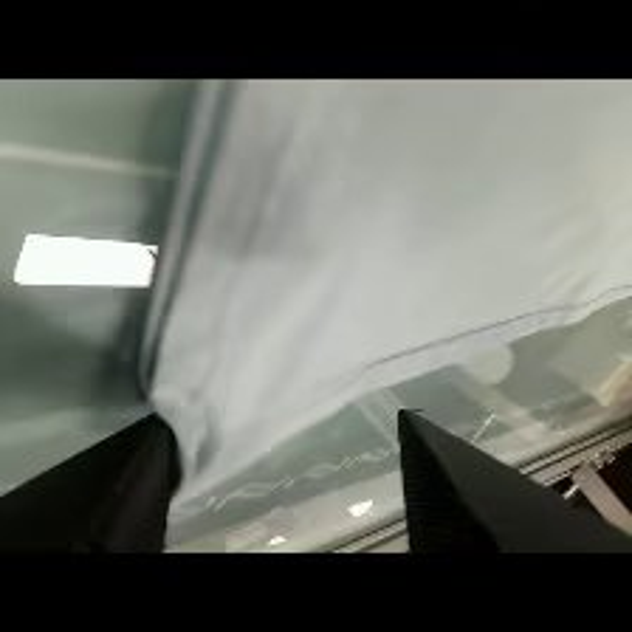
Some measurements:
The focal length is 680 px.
Input: I need the actual distance from point (204, 156) to point (306, 142), not the on-screen one. Answer in inches. Tell me briefly.
Output: The distance from point (204, 156) to point (306, 142) is 1.0 in.
Input: Now find how far point (396, 108) is from point (213, 210). Answer in inches. Tell me briefly.
Output: The real-world distance between point (213, 210) and point (396, 108) is approximately 2.0 in.
Input: Roughly how far is point (148, 221) from point (339, 497) in the actual scene in inches? Tell me briefly.
Output: The distance of point (148, 221) from point (339, 497) is about 7.6 in.
